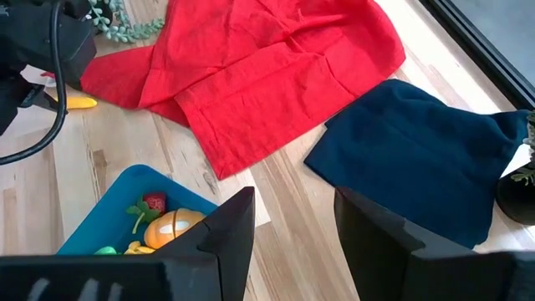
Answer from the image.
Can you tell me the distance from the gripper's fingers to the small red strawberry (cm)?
23.2 cm.
